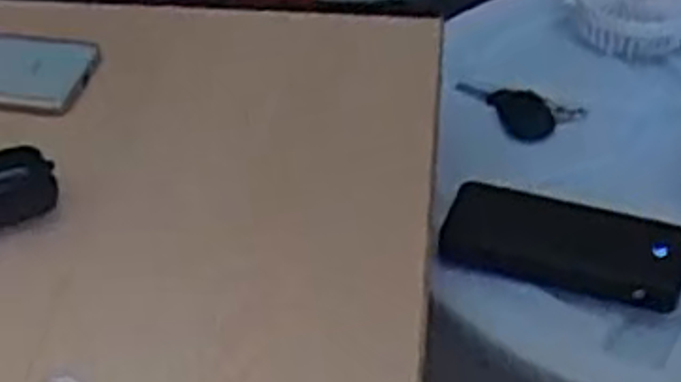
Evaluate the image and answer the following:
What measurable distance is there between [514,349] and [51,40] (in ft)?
1.271

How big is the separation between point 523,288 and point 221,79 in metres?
0.260

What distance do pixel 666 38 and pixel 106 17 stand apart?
492mm

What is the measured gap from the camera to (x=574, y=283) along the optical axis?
74.6 cm

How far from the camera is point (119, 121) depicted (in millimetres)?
782

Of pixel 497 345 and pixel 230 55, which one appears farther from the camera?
pixel 230 55

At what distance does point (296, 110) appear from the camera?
83.7cm

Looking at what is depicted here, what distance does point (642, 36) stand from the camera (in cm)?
99.2

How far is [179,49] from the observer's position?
2.580 feet

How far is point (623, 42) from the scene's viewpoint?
99.1 centimetres

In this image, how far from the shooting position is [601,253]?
2.478ft

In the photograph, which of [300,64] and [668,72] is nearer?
[300,64]

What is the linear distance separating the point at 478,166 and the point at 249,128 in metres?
0.181

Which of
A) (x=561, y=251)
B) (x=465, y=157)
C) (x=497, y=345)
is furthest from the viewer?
(x=465, y=157)

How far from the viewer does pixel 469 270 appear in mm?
752

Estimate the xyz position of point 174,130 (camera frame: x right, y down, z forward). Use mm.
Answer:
(-121, -44, 803)

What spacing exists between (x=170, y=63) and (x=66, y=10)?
9.6cm

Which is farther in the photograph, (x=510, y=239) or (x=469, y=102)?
(x=469, y=102)

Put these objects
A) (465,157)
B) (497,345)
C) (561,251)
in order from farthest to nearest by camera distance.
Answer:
(465,157) → (561,251) → (497,345)

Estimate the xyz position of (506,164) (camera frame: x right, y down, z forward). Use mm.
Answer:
(133, -21, 896)

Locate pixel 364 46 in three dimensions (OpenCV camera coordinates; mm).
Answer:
(18, -109, 844)

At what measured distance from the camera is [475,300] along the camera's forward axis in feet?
2.380

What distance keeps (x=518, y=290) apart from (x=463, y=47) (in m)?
0.321
